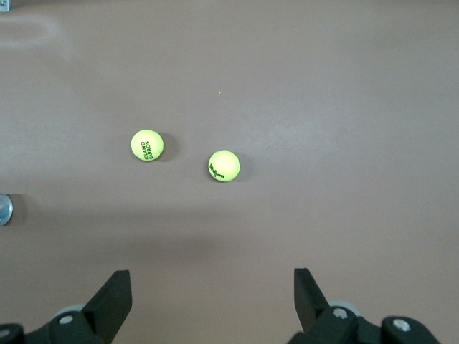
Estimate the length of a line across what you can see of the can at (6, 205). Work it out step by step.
Real size ≈ 6.5 cm
Edges: (6, 195), (6, 223)
Size in the image = 223 - 195 = 28 px
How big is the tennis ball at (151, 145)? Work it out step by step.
Real size ≈ 6.5 cm
Edges: (131, 145), (163, 145)
Size in the image = 163 - 131 = 32 px
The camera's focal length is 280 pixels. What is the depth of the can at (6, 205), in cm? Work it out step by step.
Depth = focal length * real size / size in the image = 280 * 6.5 / 28 = 65.0 cm
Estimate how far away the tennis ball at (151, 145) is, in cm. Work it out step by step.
Depth = focal length * real size / size in the image = 280 * 6.5 / 32 = 56.9 cm
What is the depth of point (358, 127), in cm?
63.0
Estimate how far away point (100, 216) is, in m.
0.65
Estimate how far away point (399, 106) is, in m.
0.63
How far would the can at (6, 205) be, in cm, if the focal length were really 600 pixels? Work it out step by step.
Depth = focal length * real size / size in the image = 600 * 6.5 / 28 = 139.3 cm
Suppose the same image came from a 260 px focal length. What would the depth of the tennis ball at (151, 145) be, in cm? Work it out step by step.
Depth = focal length * real size / size in the image = 260 * 6.5 / 32 = 52.8 cm
